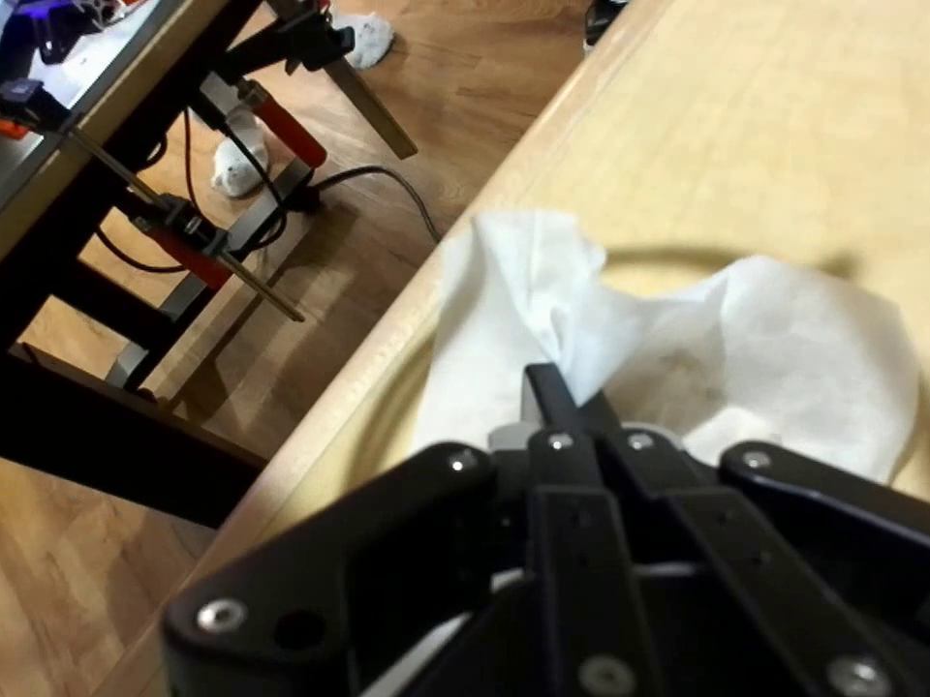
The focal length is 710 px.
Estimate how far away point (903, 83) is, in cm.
17.7
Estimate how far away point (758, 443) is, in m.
0.126
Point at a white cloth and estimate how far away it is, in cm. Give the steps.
Position in the image: (766, 356)
Opposite edges: (438, 327), (915, 360)
Span in pixels = √((915 - 438)² + (360 - 327)²) = 478 px
True span ≈ 10.3 cm
Distance from the camera = focal length · true span / span in pixels = 710 · 10.3 / 478 = 15.3 cm
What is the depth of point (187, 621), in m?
0.085
